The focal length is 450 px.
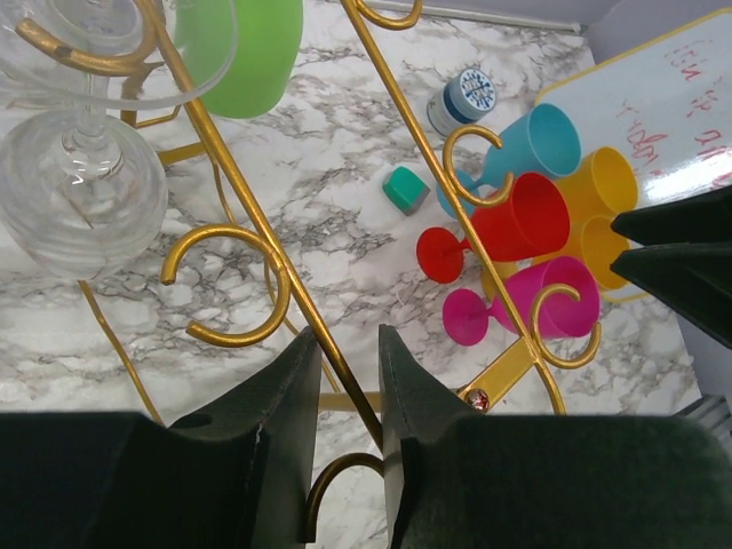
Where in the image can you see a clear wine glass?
[80, 189]

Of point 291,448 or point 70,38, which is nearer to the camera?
point 291,448

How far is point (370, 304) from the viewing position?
525 millimetres

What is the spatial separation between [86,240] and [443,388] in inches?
6.90

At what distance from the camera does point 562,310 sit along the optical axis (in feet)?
1.596

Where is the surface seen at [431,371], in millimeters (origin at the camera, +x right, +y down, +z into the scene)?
(75, 111, 547)

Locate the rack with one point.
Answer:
(257, 217)

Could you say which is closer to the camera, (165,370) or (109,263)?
(109,263)

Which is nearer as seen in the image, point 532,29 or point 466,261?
point 466,261

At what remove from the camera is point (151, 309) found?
1.367 ft

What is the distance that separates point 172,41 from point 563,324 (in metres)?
0.447

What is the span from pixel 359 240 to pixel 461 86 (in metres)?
0.240

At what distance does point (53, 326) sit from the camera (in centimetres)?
37.9

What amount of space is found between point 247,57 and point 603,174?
461mm

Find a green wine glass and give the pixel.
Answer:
(246,57)

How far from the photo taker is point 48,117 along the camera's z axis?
179mm

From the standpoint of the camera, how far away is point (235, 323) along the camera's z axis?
449 millimetres

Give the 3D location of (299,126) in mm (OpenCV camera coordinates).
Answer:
(-83, -181, 527)

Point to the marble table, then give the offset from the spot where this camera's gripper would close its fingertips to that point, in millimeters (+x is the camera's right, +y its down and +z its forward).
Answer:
(343, 172), offset (-25, -150, 394)

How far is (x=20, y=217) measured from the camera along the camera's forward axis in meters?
0.180

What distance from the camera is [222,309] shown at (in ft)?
1.466
